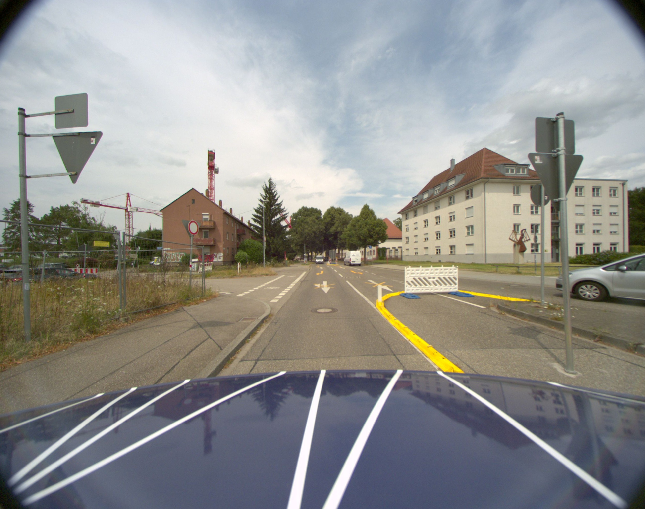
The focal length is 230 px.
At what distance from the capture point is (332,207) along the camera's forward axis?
233ft

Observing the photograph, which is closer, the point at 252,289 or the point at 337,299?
the point at 337,299

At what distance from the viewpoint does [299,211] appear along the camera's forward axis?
72.1m

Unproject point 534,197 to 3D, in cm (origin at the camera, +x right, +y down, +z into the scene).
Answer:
(2959, -831, 3174)

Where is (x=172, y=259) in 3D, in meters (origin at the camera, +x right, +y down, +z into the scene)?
(-24.55, 0.37, 36.67)

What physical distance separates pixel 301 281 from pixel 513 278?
47.1ft

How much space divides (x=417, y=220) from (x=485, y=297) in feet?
137

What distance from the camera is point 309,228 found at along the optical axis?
192 feet

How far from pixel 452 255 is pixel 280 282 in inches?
1263

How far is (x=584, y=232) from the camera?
3278cm

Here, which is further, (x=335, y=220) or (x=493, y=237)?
(x=335, y=220)

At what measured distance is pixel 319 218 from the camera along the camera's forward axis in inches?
2904

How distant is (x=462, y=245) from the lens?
34795 millimetres

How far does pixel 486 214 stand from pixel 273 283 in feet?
101

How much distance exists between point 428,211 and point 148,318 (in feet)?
153

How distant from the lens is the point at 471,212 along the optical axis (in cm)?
3300

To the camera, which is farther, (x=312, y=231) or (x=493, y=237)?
(x=312, y=231)

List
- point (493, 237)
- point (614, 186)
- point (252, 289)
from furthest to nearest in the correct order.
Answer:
point (614, 186), point (493, 237), point (252, 289)

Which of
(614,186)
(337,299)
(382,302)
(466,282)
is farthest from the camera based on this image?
(614,186)

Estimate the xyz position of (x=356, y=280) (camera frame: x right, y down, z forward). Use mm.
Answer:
(2205, 1594, 15108)

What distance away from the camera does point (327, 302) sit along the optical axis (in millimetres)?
8241

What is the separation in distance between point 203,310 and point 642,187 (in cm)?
9151

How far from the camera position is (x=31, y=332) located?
364 cm
